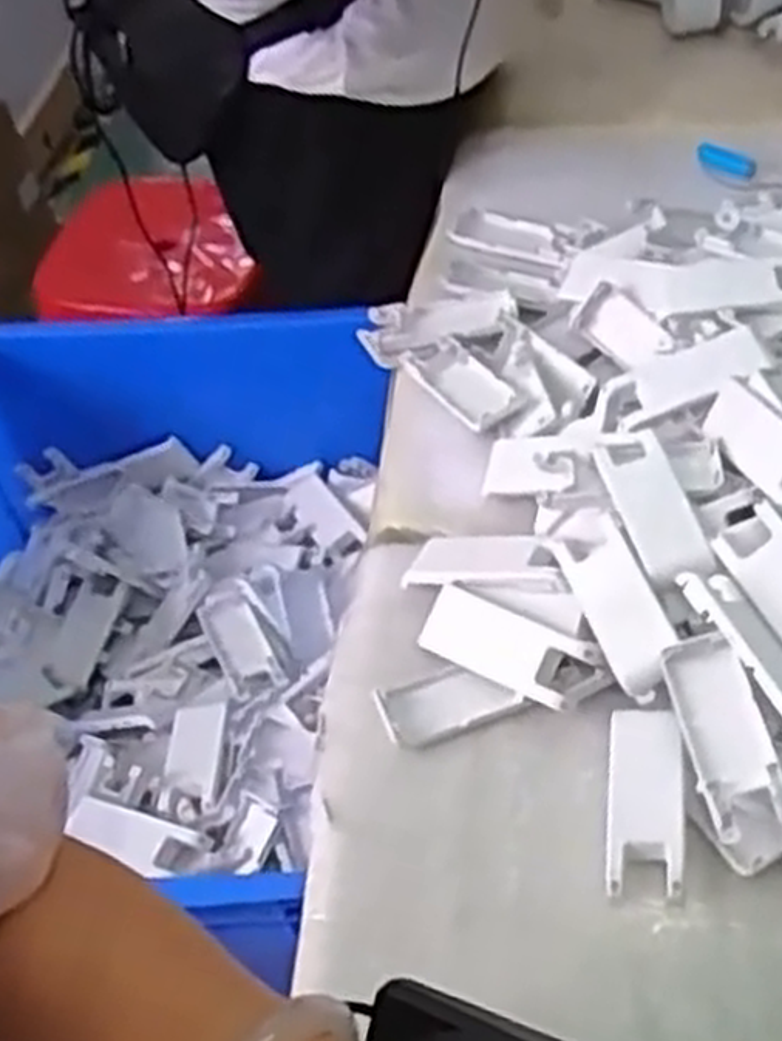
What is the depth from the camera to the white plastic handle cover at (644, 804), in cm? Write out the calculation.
Edges: (670, 712), (667, 898)
Actual span parallel to the image plane ≈ 9.4 cm
Apparent span = √((670 - 667)² + (898 - 712)²) = 186 px
Focal length ≈ 1190 px
Depth = focal length × actual span / apparent span = 1190 × 9.4 / 186 = 60.1 cm
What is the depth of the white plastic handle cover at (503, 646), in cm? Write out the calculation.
Edges: (430, 609), (607, 686)
Actual span parallel to the image plane ≈ 10.6 cm
Apparent span = √((607 - 430)² + (686 - 609)²) = 193 px
Depth = focal length × actual span / apparent span = 1190 × 10.6 / 193 = 65.4 cm
